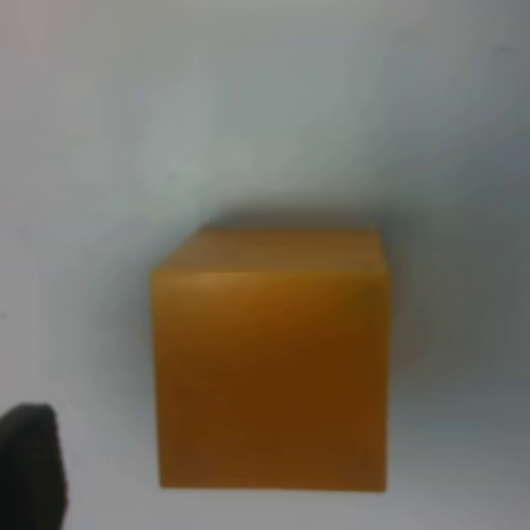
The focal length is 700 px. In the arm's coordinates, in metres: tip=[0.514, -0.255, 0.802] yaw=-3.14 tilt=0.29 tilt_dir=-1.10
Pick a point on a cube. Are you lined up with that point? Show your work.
Cube: at (273, 359)
Where the gripper would land: (299, 429)
Error right in the picture: about -0.005 m
Error up in the picture: about 0.013 m
Picture right, in the arm's axes = (cos(yaw), sin(yaw)) = (cos(-3.14), sin(-3.14)) = (-1.000, -0.002)
Picture up, in the arm's axes = (-sin(yaw), cos(yaw)) = (0.002, -1.000)
Move = error right * picture right + error up * picture up = -0.005 * (-1.000, -0.002) + 0.013 * (0.002, -1.000) = (0.005, -0.013) m
Target = tip + move = (0.514, -0.255) + (0.005, -0.013) = (0.519, -0.268) m
Length of the move = sqrt(0.005^2 + (-0.013)^2) = 0.014 m
Lined up (within 0.02 m)? 0.014 < 0.02, so yes
